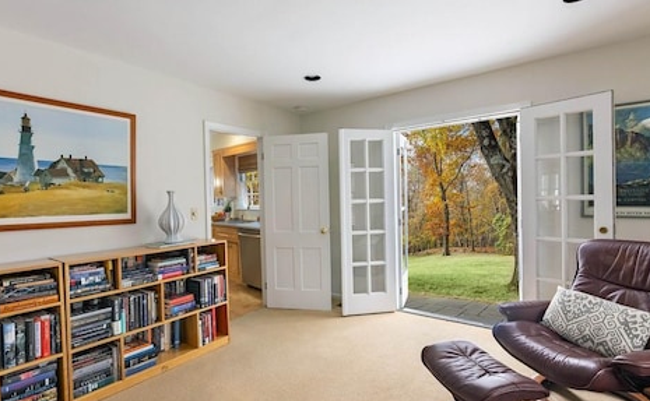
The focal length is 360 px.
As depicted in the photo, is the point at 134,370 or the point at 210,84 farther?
the point at 210,84

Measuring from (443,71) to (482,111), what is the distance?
54 centimetres

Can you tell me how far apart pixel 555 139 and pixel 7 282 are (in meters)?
4.03

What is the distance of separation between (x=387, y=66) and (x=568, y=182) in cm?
177

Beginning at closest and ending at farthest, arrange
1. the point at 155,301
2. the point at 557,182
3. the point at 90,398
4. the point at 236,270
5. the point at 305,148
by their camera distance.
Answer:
1. the point at 90,398
2. the point at 155,301
3. the point at 557,182
4. the point at 305,148
5. the point at 236,270

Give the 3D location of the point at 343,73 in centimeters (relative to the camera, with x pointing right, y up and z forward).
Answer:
(15, 118, 344)

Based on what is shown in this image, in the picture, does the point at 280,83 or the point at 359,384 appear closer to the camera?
the point at 359,384

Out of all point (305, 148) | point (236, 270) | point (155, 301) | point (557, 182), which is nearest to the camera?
point (155, 301)

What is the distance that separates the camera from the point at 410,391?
7.65ft

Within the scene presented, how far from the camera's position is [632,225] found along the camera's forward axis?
9.71 ft

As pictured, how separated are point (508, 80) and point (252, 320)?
3.42 meters

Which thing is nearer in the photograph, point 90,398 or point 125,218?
point 90,398

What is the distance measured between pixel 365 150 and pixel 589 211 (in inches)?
81.6

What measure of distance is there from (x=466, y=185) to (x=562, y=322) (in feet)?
16.6

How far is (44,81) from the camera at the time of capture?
2417mm

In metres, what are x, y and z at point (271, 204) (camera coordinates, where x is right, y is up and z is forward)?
(-0.64, -0.06, 4.14)

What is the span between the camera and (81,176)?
101 inches

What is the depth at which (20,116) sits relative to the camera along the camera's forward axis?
7.44 feet

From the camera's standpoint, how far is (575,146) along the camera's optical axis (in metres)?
3.04

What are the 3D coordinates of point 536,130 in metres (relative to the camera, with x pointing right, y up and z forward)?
(1.77, 0.58, 3.23)

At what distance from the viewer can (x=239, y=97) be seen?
4.01m

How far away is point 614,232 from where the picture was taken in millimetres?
2859

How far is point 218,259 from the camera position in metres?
3.21
